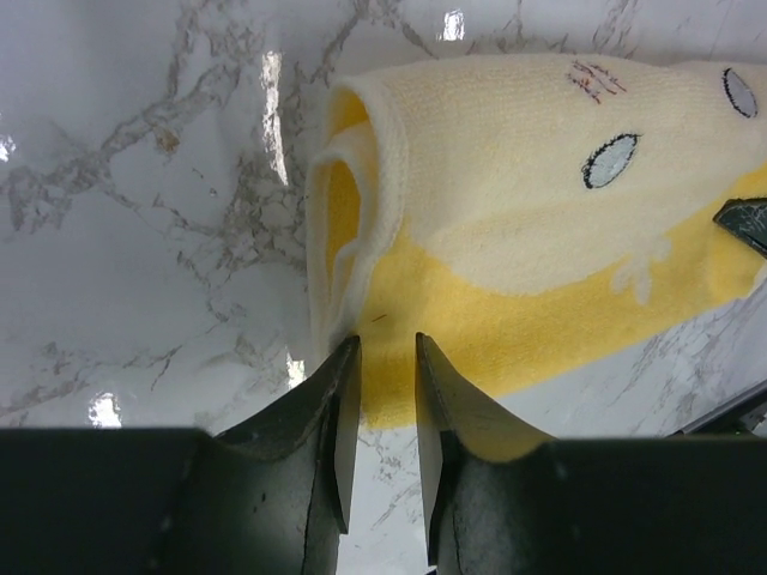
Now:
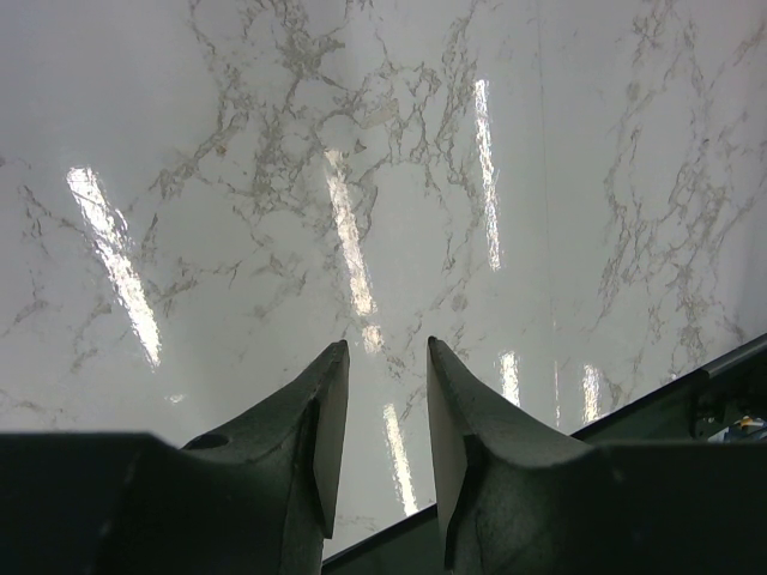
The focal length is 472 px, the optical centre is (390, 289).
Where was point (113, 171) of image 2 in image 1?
out of view
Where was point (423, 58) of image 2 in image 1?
[569, 27]
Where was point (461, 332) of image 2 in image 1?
hidden
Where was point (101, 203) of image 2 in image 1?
out of view
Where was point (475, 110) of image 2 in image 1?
hidden
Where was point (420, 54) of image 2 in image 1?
[566, 19]
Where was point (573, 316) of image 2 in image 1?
[599, 393]
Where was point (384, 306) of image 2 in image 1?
hidden
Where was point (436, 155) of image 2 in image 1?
hidden
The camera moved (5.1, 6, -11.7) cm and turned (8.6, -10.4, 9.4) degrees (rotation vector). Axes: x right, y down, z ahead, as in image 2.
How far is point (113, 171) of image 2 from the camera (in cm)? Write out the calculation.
Match in image 1: out of view, so can't triangulate
Estimated depth: about 21.9 cm
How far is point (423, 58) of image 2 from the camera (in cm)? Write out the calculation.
Match in image 1: (569, 27)
Lens distortion: small
With the camera's turn undone = (569, 27) rotated by (-8.6, 10.4, -9.4) degrees = (615, 65)
Disparity in x = 615 - 423 = 192 px
Pixels from centre = 615 - 390 = 225 px
Depth = (focal length * move right - pixels from centre * move ahead) / disparity = (472 * 5.1 - 225 * (-11.7)) / 192 = (2407.2 - (-2632.5)) / 192 = 5039.7 / 192 = 26.2 cm
